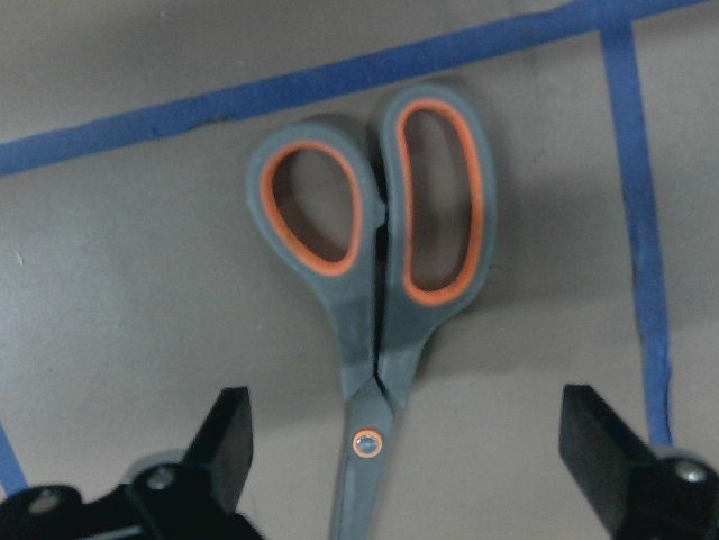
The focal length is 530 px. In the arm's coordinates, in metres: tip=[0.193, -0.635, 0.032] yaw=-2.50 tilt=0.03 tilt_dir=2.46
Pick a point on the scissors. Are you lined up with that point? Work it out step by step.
Scissors: at (380, 354)
Where the gripper would land: (403, 368)
Error right in the picture ≈ -0.009 m
Error up in the picture ≈ 0.005 m
Picture right, in the arm's axes = (cos(yaw), sin(yaw)) = (cos(-2.50), sin(-2.50)) = (-0.801, -0.598)
Picture up, in the arm's axes = (-sin(yaw), cos(yaw)) = (0.598, -0.801)
Move = error right × picture right + error up × picture up = -0.009 × (-0.801, -0.598) + 0.005 × (0.598, -0.801) = (0.010, 0.001) m
New position = tip + move = (0.193, -0.635) + (0.010, 0.001) = (0.203, -0.634) m
Distance to move = √(0.010² + 0.001²) = 0.010 m
Lined up (within 0.02 m)? 0.010 < 0.02, so yes
